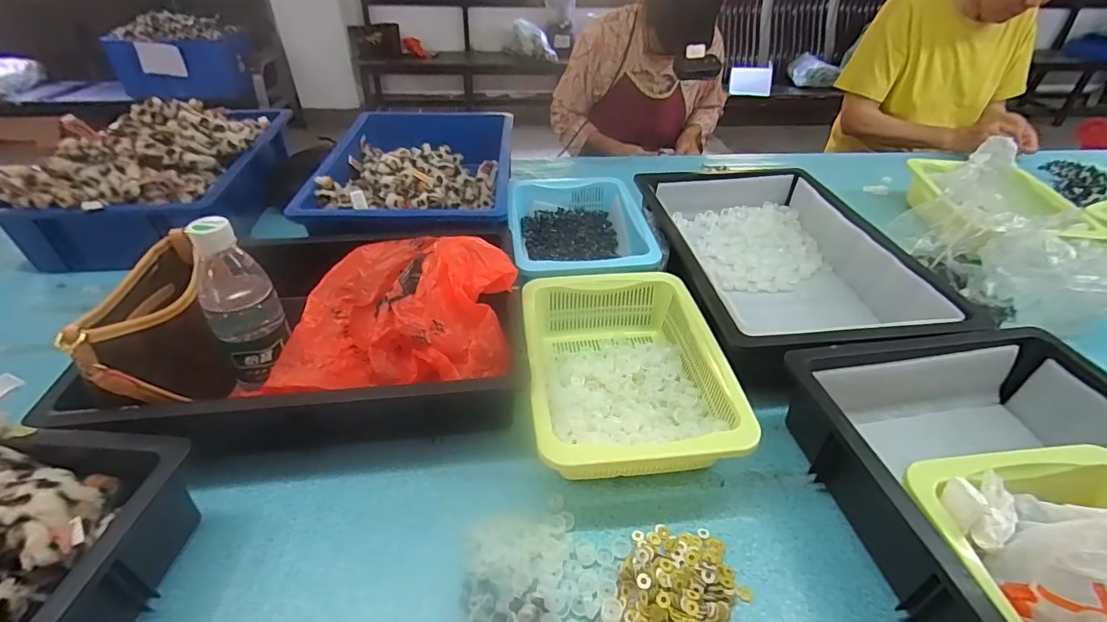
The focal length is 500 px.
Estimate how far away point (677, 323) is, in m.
0.526
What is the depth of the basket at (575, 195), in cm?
80.4
